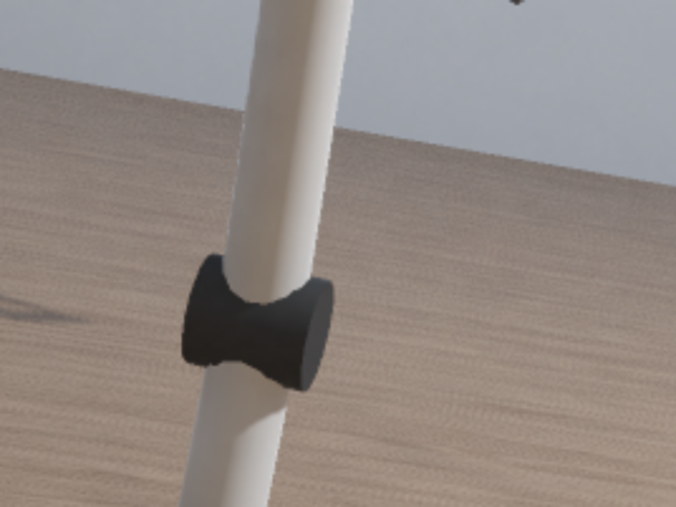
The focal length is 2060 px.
What's farther from the viewpoint: point x=245, y=392 or point x=69, y=298?
=> point x=69, y=298
is point x=61, y=341 further away than 200 centimeters from cam
(Y/N)
=> N
Which is nearest the camera out of point x=220, y=488 and point x=114, y=341?
=> point x=220, y=488
What distance separates point x=314, y=288 from the camera?
=> 98.1 centimeters
Give me the depth of point x=271, y=79.
=> 94.0 centimeters
For the log: distance between point x=314, y=288 and point x=271, y=79?
=> 10.6 centimeters
